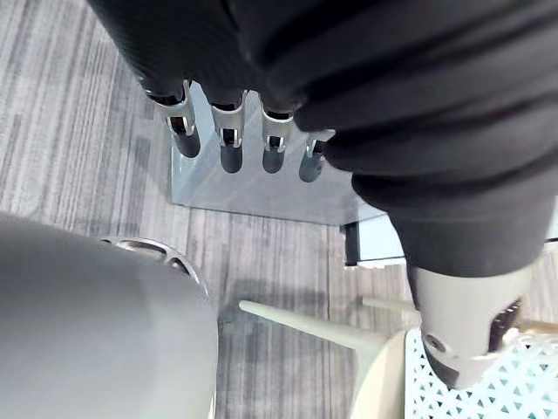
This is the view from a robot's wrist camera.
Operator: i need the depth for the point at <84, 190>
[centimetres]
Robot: 53.5 centimetres
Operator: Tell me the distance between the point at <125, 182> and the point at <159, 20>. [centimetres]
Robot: 60.7 centimetres
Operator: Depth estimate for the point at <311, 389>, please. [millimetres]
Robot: 684 millimetres
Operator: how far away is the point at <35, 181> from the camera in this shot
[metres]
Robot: 0.500 metres
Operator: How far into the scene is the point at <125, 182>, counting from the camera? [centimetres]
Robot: 57.3 centimetres
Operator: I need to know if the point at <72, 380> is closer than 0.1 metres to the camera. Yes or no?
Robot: Yes
